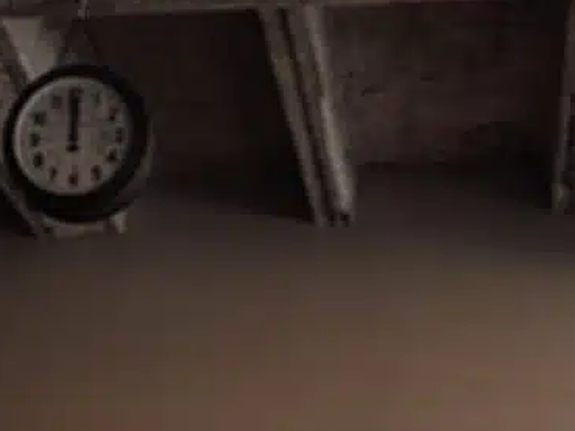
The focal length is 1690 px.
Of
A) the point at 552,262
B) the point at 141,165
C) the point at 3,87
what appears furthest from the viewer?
the point at 552,262

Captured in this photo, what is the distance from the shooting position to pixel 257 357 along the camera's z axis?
4.75 meters

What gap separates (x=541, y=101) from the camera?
436 cm

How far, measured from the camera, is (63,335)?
15.8 feet

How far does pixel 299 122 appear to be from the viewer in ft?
13.1

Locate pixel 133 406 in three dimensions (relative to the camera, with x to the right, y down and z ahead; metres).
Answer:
(-0.44, 0.54, 4.77)

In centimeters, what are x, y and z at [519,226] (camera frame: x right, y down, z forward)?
(65, 3, 472)

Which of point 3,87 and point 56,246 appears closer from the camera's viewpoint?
point 3,87

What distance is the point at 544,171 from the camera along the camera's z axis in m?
4.73

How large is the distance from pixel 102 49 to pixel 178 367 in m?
1.14

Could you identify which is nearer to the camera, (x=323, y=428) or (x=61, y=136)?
(x=61, y=136)

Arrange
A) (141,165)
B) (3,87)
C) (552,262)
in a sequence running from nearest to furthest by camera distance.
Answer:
(141,165) < (3,87) < (552,262)

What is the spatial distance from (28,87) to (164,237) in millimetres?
1581

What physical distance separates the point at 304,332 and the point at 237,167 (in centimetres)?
51

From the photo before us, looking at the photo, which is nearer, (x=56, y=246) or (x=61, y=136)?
(x=61, y=136)

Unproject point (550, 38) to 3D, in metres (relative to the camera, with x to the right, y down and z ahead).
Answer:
(0.62, -0.42, 3.95)

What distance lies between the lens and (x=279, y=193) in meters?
4.81

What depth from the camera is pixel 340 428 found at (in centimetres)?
471

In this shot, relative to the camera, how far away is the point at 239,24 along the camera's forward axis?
388 centimetres

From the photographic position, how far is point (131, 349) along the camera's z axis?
481 cm

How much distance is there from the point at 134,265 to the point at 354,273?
2.07ft

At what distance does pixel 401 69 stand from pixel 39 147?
115cm

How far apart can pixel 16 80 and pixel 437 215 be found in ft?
4.68
